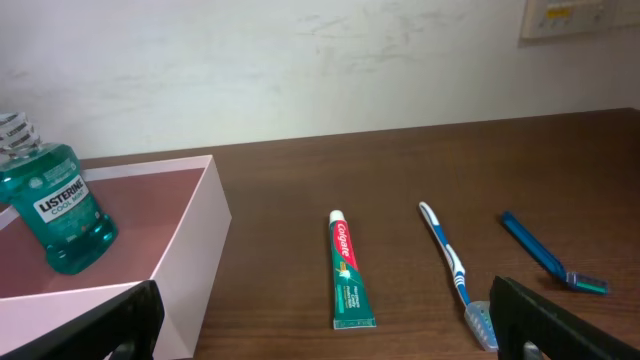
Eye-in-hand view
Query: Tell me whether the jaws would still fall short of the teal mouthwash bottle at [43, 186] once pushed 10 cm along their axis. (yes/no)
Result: yes
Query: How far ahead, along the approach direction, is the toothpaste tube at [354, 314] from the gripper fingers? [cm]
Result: 12.7 cm
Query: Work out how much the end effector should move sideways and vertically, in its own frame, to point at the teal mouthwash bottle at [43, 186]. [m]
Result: left by 0.273 m, down by 0.068 m
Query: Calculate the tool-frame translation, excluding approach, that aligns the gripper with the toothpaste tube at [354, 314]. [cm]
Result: right by 3.0 cm, down by 14.3 cm
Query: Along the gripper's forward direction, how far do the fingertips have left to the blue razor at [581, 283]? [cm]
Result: 14.0 cm
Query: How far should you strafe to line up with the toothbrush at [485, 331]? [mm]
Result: right by 45 mm
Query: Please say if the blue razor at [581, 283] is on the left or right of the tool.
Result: right
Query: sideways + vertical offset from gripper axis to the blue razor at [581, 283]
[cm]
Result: right by 22.2 cm, down by 12.2 cm
